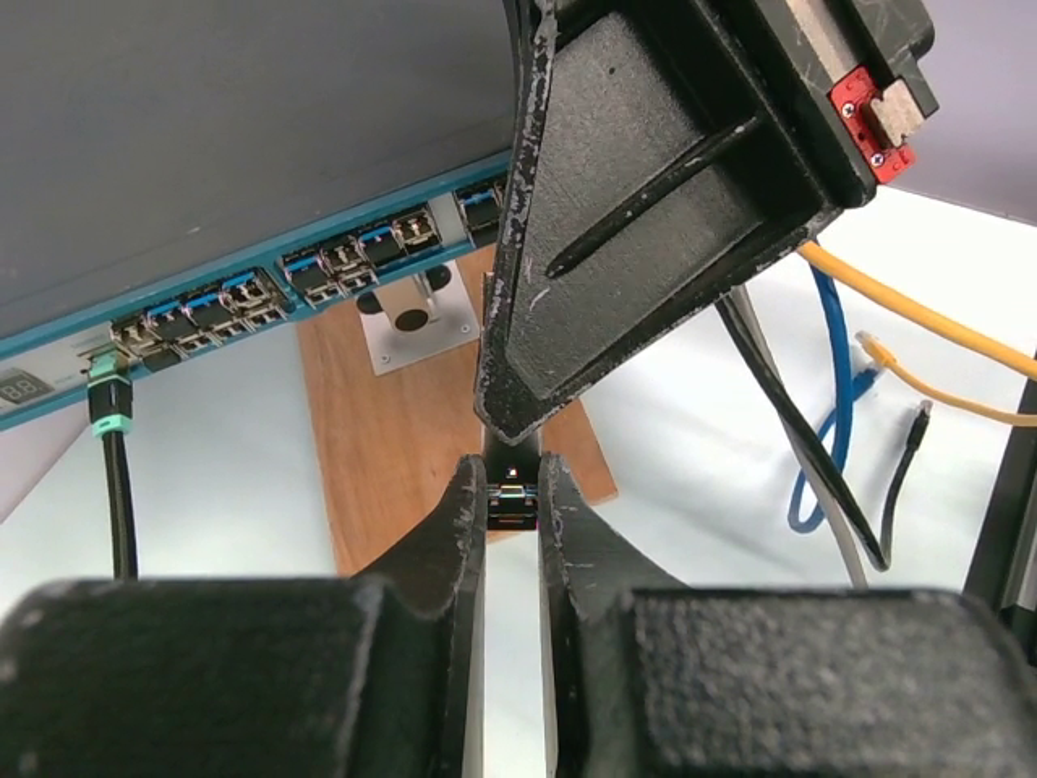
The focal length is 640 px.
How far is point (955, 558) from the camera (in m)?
0.430
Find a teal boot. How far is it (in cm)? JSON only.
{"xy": [106, 401], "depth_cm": 23.1}
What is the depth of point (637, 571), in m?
0.081
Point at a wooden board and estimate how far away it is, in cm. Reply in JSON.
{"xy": [397, 446], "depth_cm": 51.2}
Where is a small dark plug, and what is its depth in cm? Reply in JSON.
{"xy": [511, 503], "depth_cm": 14.1}
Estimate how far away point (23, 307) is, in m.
0.225
